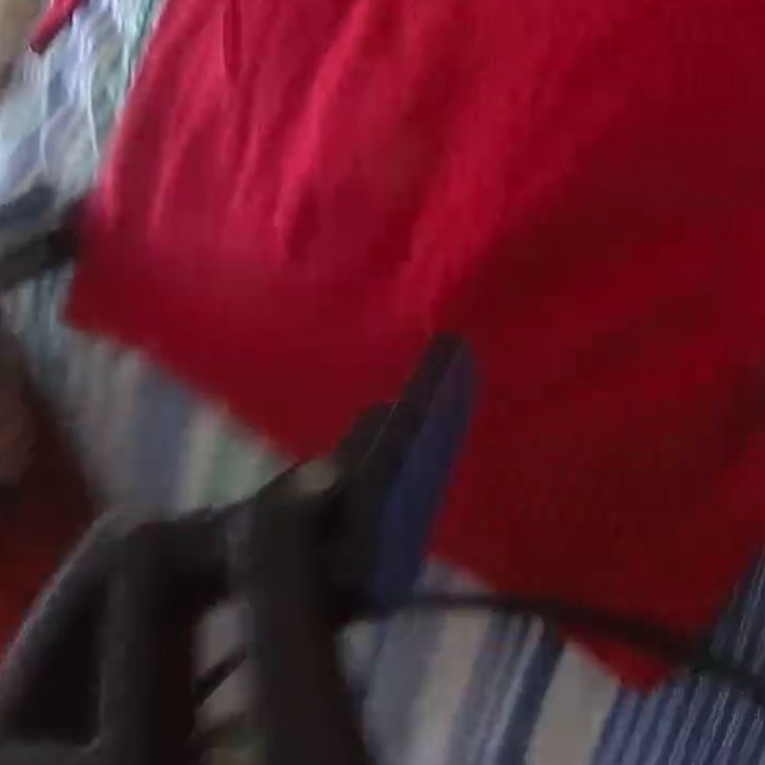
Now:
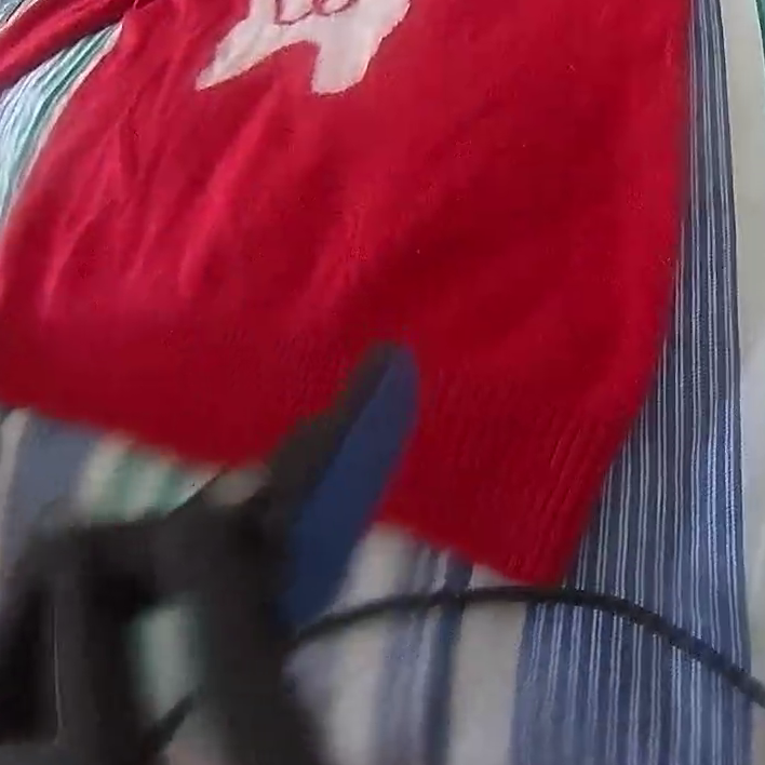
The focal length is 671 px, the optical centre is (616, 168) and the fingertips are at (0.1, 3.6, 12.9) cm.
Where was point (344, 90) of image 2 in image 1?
out of view
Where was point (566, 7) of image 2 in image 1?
out of view
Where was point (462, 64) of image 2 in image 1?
out of view
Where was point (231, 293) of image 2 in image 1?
[331, 238]
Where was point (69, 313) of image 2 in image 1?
[174, 243]
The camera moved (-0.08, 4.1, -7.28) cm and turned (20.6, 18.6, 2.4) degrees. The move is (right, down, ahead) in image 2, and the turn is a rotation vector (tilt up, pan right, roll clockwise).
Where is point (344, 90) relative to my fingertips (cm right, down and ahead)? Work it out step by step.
Same point in image 1: out of view, so can't triangulate
Depth by eye ≈ 25.4 cm
Right of the camera ≈ -11.0 cm
Down from the camera ≈ -3.2 cm
From the fingertips = (right, down, depth) - fingertips = (-11.0, -3.2, 25.4) - (0.1, 3.6, 12.9) = (-11.1, -6.8, 12.5) cm
Between the fingers? no
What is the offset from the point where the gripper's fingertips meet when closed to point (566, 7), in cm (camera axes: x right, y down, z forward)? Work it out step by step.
Same point in image 1: out of view, so can't triangulate
Depth by eye ≈ 26.5 cm
Right of the camera = (x - centre x) · depth / focal length = (566 - 616) · 26.5 / 671 = -2.0 cm
Down from the camera = (y - centre y) · depth / focal length = (7 - 168) · 26.5 / 671 = -6.4 cm
From the fingertips = (right, down, depth) - fingertips = (-2.0, -6.4, 26.5) - (0.1, 3.6, 12.9) = (-2.1, -10.0, 13.6) cm
Between the fingers? no
